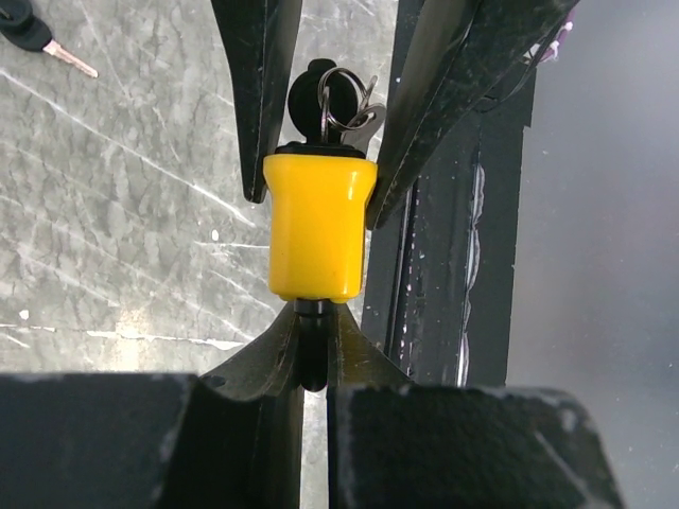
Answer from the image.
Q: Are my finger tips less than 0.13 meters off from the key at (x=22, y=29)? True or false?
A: false
